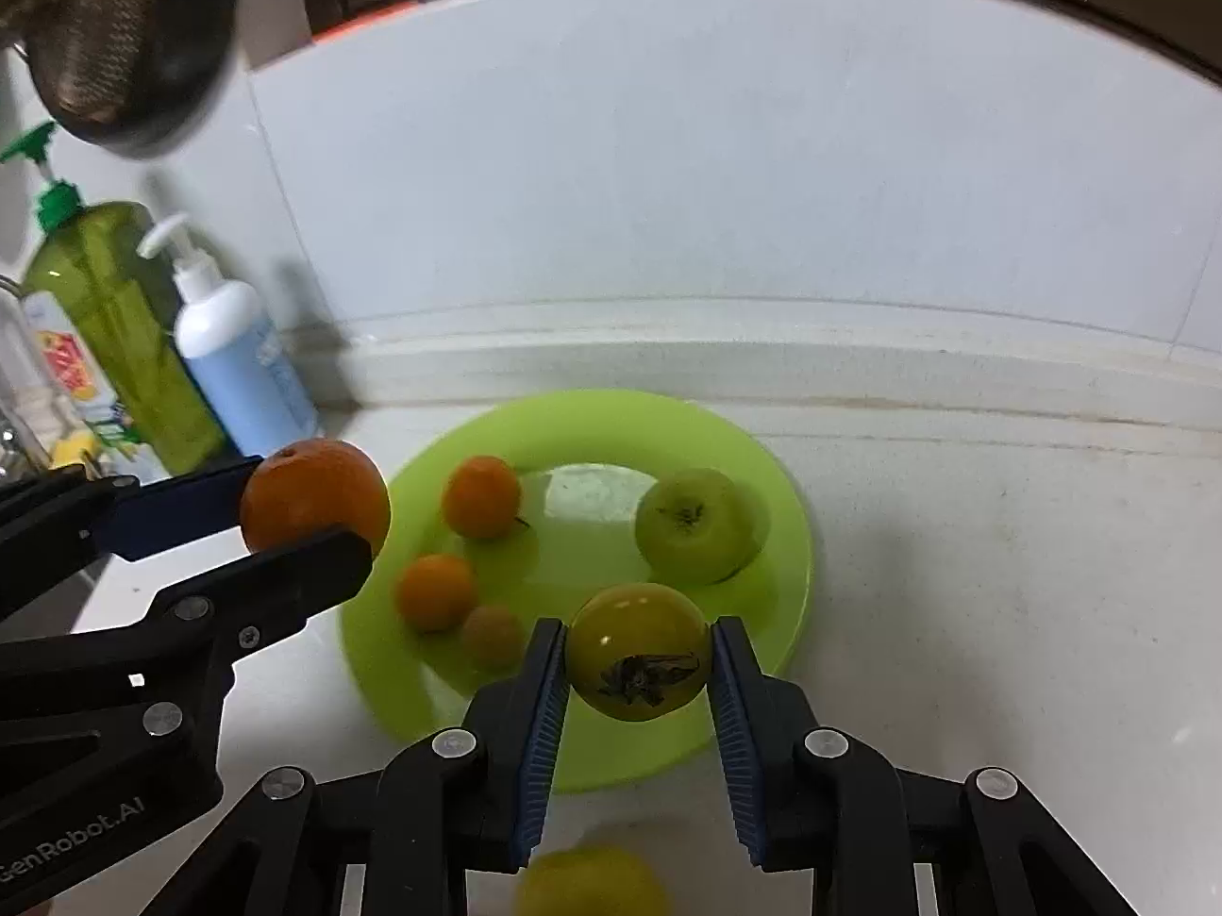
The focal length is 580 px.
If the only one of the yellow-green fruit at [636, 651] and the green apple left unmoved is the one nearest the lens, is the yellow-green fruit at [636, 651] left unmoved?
Yes

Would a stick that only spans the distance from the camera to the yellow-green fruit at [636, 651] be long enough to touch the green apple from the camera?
No

